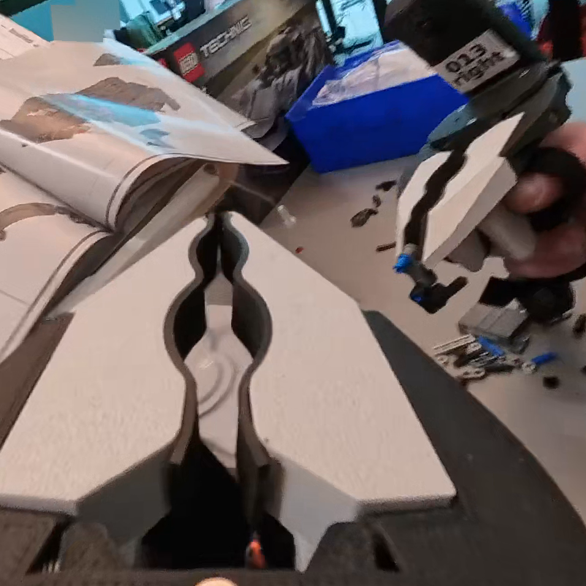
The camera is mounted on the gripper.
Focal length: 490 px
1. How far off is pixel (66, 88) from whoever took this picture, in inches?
I'd say 15.5 in.
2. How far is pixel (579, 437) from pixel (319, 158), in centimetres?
Straight line: 51.3 cm.
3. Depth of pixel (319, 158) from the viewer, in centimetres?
Looks like 73.2 cm.
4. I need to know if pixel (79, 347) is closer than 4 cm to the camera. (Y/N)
N.
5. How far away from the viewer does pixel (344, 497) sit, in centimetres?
It's roughly 6.6 cm from the lens.
